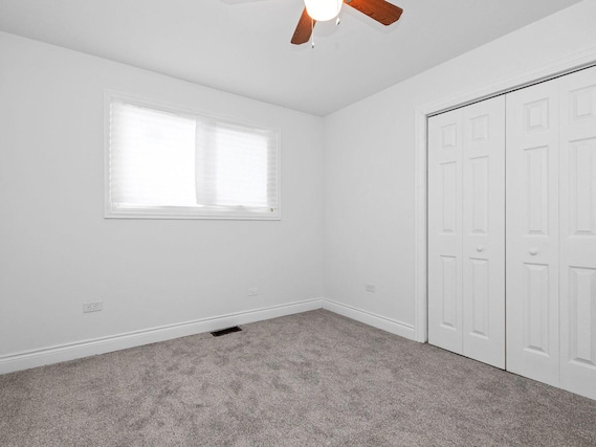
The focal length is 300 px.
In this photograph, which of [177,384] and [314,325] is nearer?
[177,384]

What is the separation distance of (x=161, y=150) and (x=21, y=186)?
1.15m

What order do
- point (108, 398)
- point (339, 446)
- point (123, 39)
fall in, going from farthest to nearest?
point (123, 39), point (108, 398), point (339, 446)

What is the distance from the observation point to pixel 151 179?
2.93 meters

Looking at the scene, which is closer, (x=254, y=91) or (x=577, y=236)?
(x=577, y=236)

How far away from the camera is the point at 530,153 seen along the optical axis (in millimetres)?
2337

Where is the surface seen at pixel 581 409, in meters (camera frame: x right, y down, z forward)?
(1.77, 1.16, 1.93)

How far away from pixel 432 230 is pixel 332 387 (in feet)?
5.73

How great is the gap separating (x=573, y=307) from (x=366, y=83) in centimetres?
264

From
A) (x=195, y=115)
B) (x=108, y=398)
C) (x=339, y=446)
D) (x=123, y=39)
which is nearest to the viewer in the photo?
(x=339, y=446)

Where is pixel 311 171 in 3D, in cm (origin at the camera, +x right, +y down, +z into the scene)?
(18, -73, 416)

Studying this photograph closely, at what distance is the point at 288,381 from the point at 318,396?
28 cm

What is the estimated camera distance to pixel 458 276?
9.14ft

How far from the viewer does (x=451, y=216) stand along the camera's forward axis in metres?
2.83

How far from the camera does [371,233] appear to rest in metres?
3.54

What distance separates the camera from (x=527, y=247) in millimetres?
2354

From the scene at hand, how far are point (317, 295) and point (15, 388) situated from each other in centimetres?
312

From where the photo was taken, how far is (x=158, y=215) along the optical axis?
116 inches

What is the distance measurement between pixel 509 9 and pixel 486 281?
2.03 metres

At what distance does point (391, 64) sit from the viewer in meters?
2.86

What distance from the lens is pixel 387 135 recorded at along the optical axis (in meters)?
3.37

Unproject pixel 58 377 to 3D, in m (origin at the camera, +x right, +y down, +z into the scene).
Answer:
(-1.82, 1.16, 2.22)

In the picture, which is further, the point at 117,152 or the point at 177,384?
the point at 117,152
